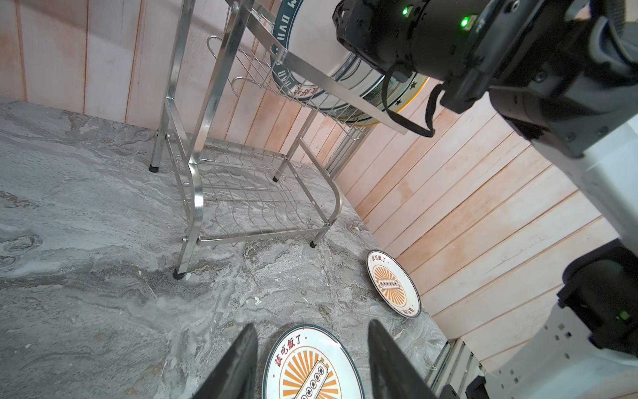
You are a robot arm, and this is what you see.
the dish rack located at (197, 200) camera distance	10.9 inches
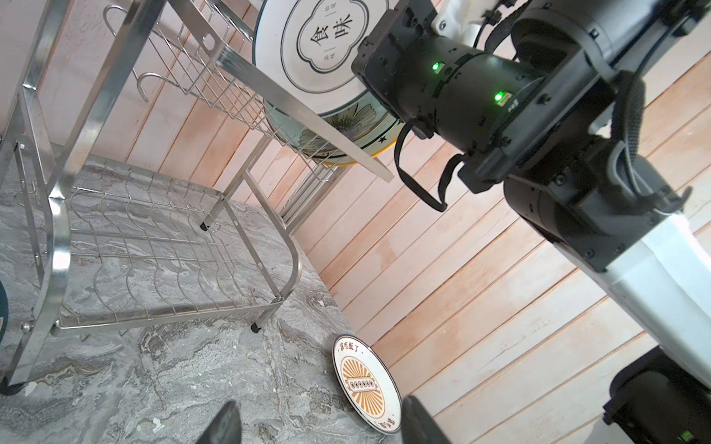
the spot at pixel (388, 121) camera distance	14.7 inches
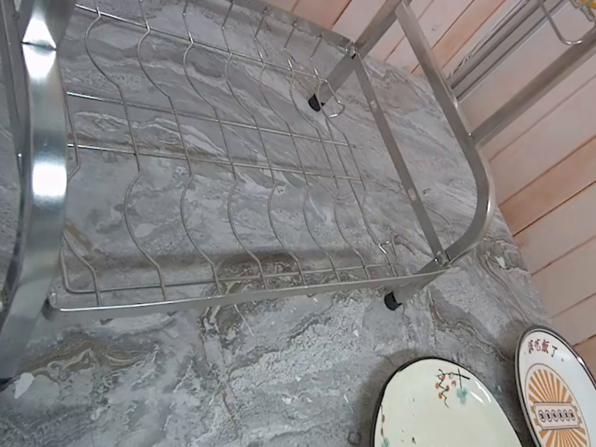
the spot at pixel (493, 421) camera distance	17.6 inches
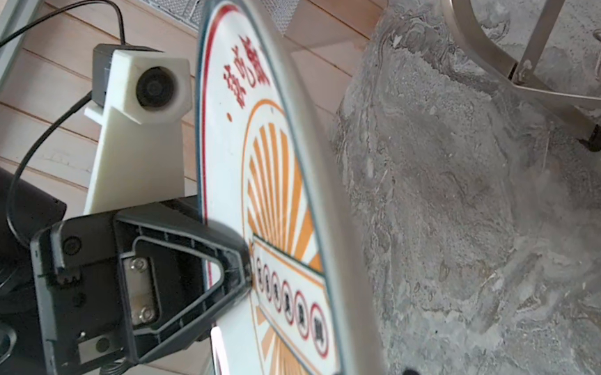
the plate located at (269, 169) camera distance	6.6 inches
